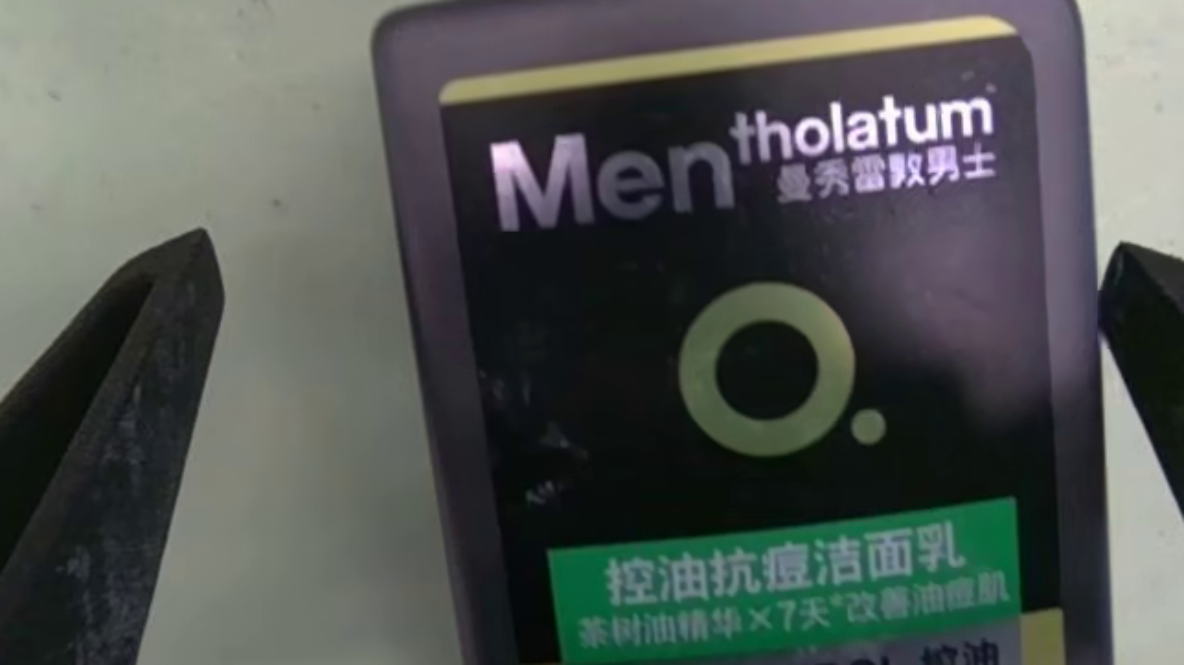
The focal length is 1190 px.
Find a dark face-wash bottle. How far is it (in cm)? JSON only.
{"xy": [743, 136], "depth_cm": 10.3}
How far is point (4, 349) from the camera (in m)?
0.145
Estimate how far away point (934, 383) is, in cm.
10.7
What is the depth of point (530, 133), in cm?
10.3
